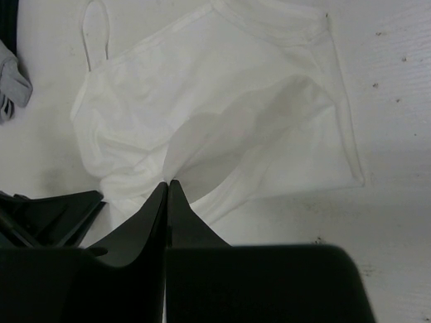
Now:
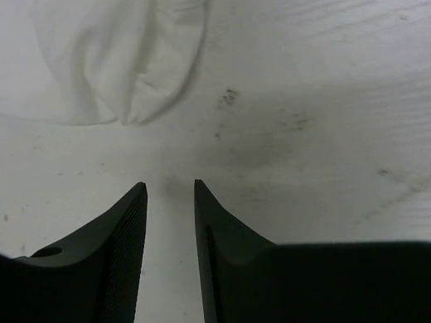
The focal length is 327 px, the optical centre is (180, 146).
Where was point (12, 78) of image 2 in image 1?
hidden
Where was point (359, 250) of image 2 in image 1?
on the gripper
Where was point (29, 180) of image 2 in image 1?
hidden
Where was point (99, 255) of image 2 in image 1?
on the gripper
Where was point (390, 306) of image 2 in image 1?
on the gripper
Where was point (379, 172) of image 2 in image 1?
[423, 320]
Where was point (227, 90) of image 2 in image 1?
[317, 238]
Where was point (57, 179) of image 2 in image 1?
hidden
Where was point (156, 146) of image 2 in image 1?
hidden
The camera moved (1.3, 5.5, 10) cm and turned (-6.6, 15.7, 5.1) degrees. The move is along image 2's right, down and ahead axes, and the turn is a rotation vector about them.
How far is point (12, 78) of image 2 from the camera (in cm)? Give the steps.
In image 1: hidden, so can't triangulate
Depth ~ 20.8 cm
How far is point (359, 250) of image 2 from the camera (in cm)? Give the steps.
In image 1: it moves with the camera, so can't triangulate
Depth ~ 3.3 cm
